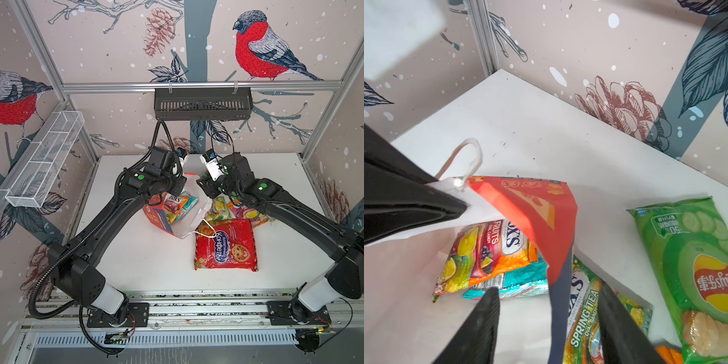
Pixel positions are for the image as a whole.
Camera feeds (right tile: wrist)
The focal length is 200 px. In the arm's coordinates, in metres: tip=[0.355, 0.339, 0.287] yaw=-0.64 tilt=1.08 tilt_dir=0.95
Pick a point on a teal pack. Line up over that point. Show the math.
Teal pack: pixel (526, 284)
Spot straight below the gripper: (547, 297)
Error right in the image ≈ -0.036 m
Error up in the image ≈ 0.038 m
Image right, in the arm's axes = (cos(yaw), sin(yaw)) = (cos(-0.64), sin(-0.64)) = (0.802, -0.597)
Image up, in the arm's axes = (-sin(yaw), cos(yaw)) = (0.597, 0.802)
Move = error right × image right + error up × image up = -0.036 × (0.802, -0.597) + 0.038 × (0.597, 0.802) = (-0.006, 0.052) m
Goal = tip + move = (0.355, 0.339) + (-0.006, 0.052) = (0.349, 0.391) m
Length of the move = √((-0.006)² + 0.052²) = 0.052 m
Lined up already (within 0.02 m)? 0.052 ≥ 0.02, so no
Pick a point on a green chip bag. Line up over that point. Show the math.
Green chip bag: pixel (710, 273)
Spot straight below the gripper: (547, 297)
Error right in the image ≈ 0.240 m
Error up in the image ≈ 0.051 m
Image right, in the arm's axes = (cos(yaw), sin(yaw)) = (cos(-0.64), sin(-0.64)) = (0.802, -0.597)
Image up, in the arm's axes = (-sin(yaw), cos(yaw)) = (0.597, 0.802)
Move = error right × image right + error up × image up = 0.240 × (0.802, -0.597) + 0.051 × (0.597, 0.802) = (0.223, -0.102) m
Goal = tip + move = (0.355, 0.339) + (0.223, -0.102) = (0.578, 0.237) m
Length of the move = √(0.223² + (-0.102)²) = 0.245 m
Lined up already (within 0.02 m)? 0.245 ≥ 0.02, so no
